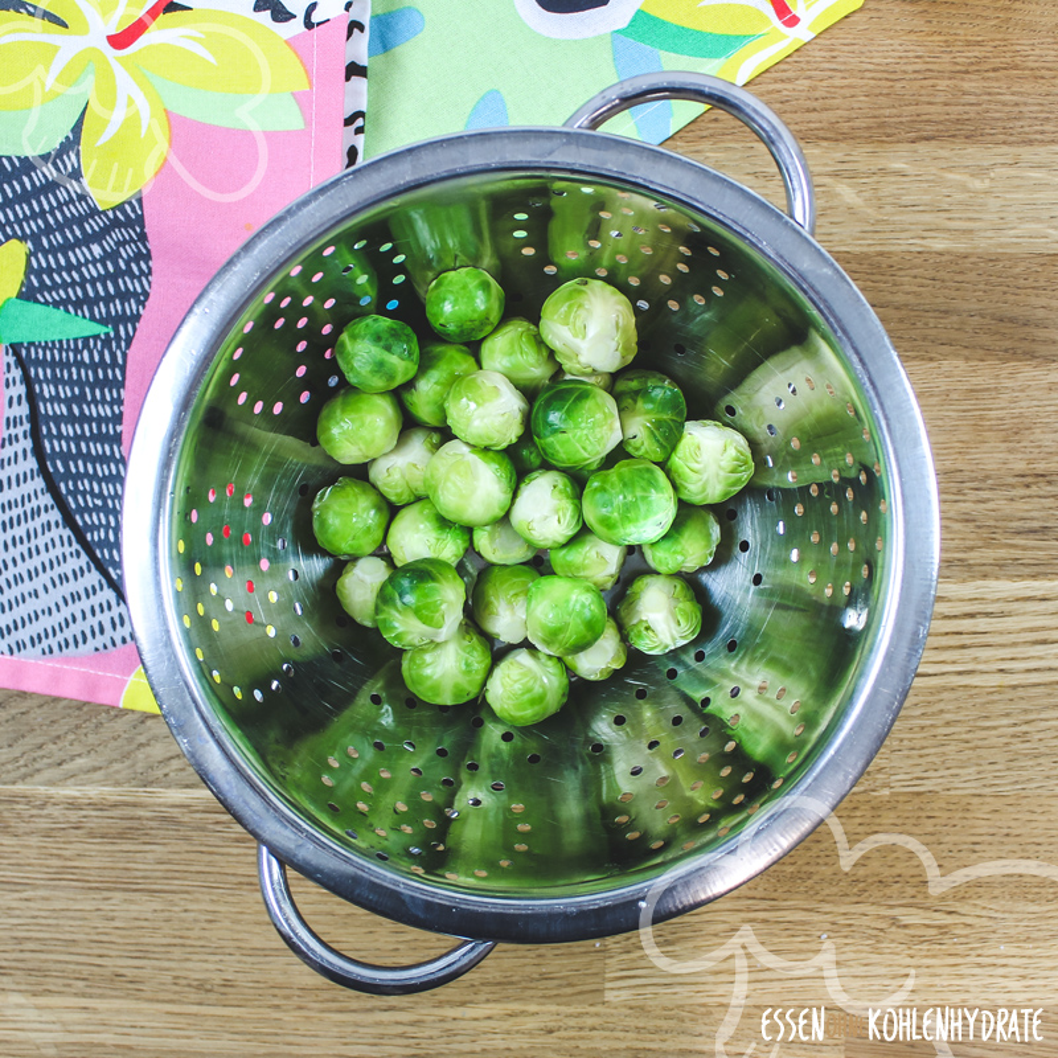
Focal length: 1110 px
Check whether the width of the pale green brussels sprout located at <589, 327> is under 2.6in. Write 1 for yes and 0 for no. 1
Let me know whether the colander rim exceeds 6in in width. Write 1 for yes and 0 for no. 1
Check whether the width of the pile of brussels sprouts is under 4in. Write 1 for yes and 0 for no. 0
